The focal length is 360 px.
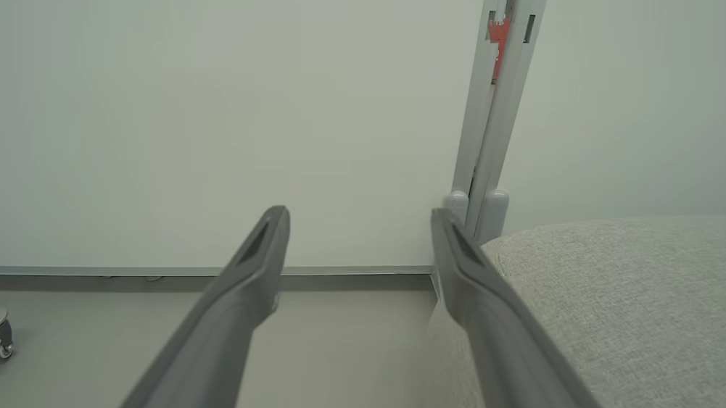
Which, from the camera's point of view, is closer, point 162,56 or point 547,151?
point 162,56

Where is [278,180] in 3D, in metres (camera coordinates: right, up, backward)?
(-0.134, 0.038, -0.559)

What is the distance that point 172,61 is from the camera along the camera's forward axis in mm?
457

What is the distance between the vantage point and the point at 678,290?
0.776 ft

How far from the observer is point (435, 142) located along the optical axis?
54.8 cm

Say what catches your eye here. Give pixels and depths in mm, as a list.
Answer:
- grey fabric seat [645,305]: 231 mm

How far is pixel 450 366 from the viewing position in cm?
30.2

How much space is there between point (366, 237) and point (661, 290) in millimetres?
431

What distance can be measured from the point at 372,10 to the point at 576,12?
275mm

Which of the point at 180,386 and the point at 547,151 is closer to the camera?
the point at 180,386

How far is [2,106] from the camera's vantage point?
46.4 cm

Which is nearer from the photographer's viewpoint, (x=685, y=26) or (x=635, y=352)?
(x=635, y=352)

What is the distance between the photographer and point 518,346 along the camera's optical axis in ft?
0.226

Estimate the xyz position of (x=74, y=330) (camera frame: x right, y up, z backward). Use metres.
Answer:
(-0.502, -0.221, -0.594)

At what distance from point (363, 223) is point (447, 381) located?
0.335m

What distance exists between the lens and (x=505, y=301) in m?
0.078

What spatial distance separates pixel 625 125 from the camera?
55.5cm

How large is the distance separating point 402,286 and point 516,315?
0.663m
